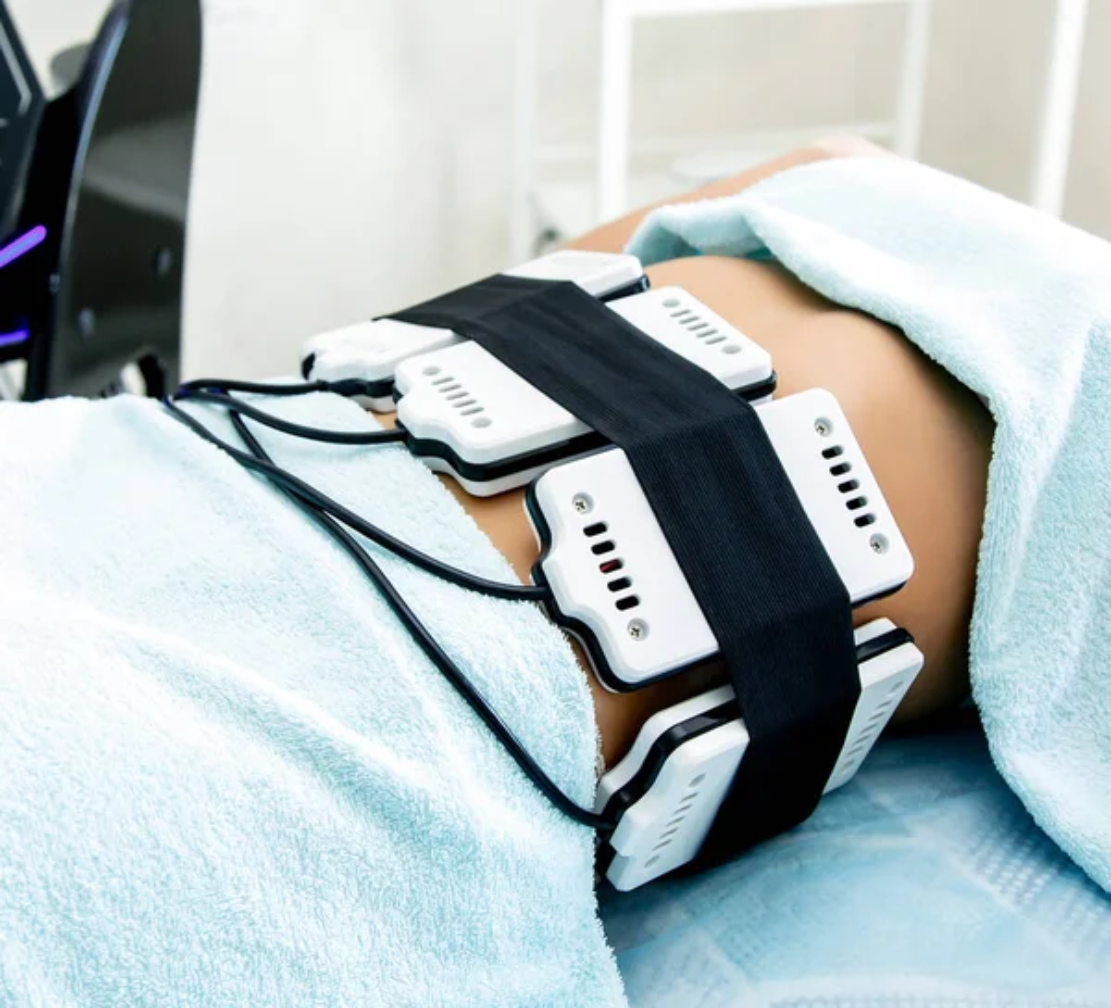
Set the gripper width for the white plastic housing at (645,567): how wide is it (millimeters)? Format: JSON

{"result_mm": 101}

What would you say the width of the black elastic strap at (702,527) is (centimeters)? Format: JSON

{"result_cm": 6.1}

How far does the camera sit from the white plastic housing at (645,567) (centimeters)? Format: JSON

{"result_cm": 84.8}

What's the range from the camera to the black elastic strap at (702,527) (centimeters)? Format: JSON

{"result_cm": 86.1}

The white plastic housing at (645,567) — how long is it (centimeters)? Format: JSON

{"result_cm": 15.7}

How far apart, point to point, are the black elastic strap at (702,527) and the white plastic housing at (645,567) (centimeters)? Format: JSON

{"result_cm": 3.6}

